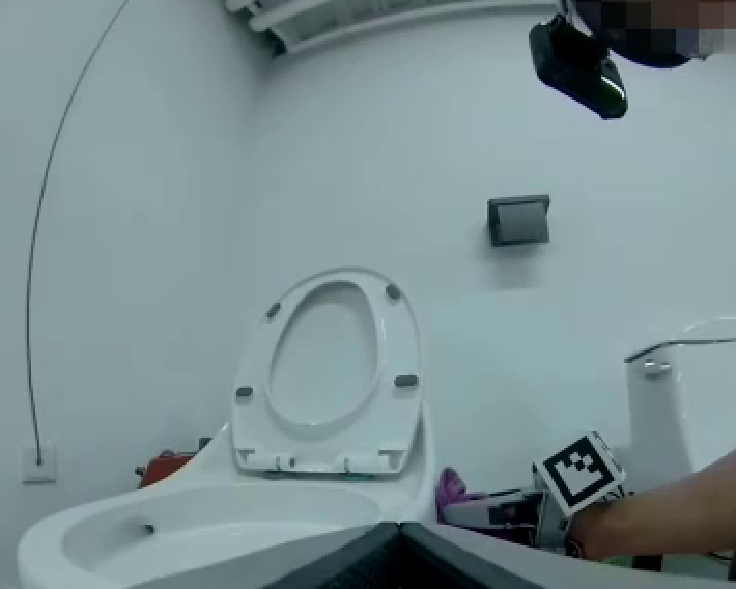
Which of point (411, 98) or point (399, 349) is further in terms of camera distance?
point (411, 98)

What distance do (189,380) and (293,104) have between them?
1385 mm

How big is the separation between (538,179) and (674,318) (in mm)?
615

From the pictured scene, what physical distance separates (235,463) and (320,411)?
0.188 metres

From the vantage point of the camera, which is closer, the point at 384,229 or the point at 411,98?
the point at 384,229

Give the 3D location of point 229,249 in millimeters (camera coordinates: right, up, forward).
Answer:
(-571, 197, 1278)

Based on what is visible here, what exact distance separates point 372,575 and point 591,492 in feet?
0.867

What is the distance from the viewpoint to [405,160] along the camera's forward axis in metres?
1.156

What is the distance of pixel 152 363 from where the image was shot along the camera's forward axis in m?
0.851

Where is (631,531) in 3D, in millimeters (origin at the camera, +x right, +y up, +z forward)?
(247, -208, 176)

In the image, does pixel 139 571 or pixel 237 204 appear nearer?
pixel 139 571

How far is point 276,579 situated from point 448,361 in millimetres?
833

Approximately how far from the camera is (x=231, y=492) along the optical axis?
1.295 feet

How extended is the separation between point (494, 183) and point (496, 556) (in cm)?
111.8

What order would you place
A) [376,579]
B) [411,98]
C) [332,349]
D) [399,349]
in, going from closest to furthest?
[376,579]
[399,349]
[332,349]
[411,98]

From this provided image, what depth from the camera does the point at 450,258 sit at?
954mm

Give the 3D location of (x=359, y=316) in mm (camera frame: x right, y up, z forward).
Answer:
(-16, -42, 611)

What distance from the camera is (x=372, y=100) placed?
4.457 feet

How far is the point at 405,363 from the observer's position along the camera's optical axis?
48.9 cm

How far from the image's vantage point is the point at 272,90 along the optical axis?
1679mm

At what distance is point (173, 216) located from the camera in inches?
41.15

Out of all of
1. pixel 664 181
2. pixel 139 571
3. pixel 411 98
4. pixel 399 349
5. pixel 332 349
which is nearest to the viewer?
pixel 139 571

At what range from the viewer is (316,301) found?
67.4 centimetres
